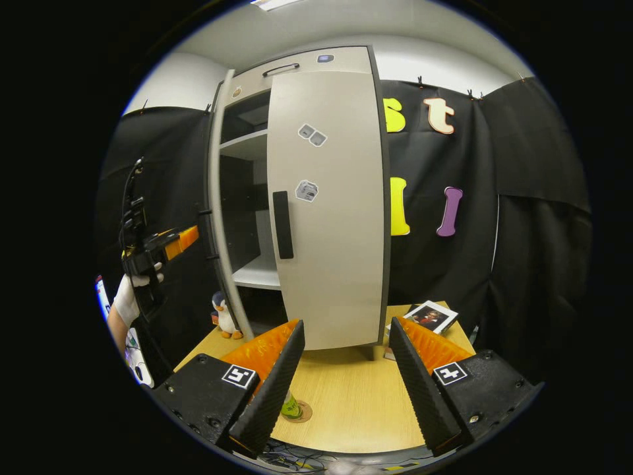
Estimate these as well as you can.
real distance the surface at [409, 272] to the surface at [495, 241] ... 0.63 metres.
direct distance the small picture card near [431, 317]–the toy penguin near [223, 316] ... 0.80 metres.
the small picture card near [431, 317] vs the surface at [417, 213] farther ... The surface at [417, 213].
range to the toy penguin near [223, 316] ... 0.70 metres.
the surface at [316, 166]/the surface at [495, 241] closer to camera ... The surface at [316, 166].
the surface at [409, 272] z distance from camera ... 1.00 metres.
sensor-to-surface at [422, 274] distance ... 0.99 metres.
